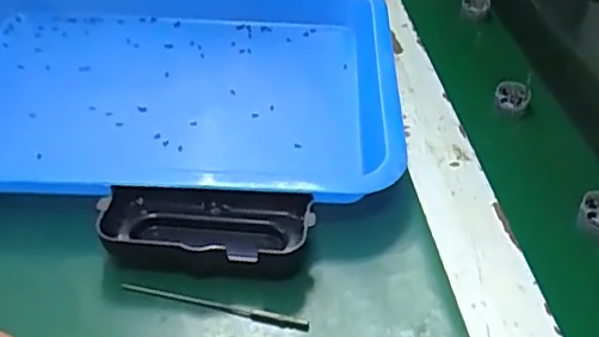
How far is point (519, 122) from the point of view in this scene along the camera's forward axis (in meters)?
0.51

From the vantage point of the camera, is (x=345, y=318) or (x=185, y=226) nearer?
(x=345, y=318)

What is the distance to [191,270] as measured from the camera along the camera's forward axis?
35.7 cm

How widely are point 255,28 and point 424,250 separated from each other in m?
0.29

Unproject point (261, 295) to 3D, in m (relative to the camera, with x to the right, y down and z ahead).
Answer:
(-0.019, 0.066, 0.350)

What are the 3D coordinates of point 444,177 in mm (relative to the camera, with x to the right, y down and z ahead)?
(92, 6, 423)

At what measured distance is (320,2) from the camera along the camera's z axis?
0.57 metres

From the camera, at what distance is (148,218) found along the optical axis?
38.9cm

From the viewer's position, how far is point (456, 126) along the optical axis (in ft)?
1.53

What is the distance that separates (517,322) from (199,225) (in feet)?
0.59

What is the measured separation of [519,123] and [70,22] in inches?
14.89

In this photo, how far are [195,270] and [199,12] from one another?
0.29 m

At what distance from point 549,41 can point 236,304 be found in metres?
0.86

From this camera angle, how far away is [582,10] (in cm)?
108.7

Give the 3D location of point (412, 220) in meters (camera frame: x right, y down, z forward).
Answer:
(0.065, 0.030, 0.383)

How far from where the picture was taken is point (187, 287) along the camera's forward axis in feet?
1.16

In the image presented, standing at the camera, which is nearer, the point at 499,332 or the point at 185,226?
the point at 499,332

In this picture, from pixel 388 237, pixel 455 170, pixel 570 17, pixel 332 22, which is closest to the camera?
pixel 388 237

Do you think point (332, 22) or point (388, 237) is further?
point (332, 22)

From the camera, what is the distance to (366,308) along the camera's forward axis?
1.115ft

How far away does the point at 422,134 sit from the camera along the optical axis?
0.46 meters

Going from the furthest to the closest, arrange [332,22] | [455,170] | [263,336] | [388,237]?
1. [332,22]
2. [455,170]
3. [388,237]
4. [263,336]

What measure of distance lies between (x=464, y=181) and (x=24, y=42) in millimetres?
357
